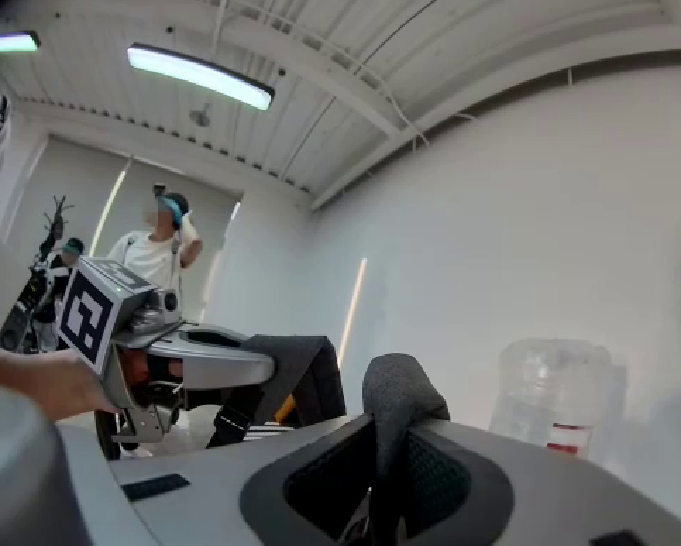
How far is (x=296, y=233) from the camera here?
2910 mm

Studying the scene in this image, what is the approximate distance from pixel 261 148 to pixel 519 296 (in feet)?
8.80

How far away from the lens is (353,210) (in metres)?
2.03

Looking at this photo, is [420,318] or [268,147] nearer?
[420,318]

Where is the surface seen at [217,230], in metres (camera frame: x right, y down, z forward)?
(-1.576, -0.567, 2.659)

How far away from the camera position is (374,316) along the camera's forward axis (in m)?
1.23

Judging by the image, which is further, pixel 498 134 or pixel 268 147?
pixel 268 147

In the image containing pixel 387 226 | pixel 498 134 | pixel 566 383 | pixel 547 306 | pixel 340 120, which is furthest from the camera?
pixel 340 120

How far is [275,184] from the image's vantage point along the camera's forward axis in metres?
2.77

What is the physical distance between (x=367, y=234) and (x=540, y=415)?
4.992 feet

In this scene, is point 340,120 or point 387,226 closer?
point 387,226

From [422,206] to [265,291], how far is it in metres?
2.12

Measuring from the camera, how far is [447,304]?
826mm

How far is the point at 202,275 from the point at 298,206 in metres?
1.52

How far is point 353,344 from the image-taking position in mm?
1314

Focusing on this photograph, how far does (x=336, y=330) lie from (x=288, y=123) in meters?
1.88

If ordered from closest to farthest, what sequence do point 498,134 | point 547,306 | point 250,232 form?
point 547,306 → point 498,134 → point 250,232

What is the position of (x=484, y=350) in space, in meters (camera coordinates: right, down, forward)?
(0.510, 0.269, 0.611)

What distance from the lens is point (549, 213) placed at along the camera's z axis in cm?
54.7

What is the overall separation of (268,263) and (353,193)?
1343 mm

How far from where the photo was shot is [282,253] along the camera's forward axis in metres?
2.80

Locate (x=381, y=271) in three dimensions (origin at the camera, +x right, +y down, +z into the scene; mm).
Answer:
(254, -12, 1316)

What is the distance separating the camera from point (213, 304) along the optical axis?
96.09 inches
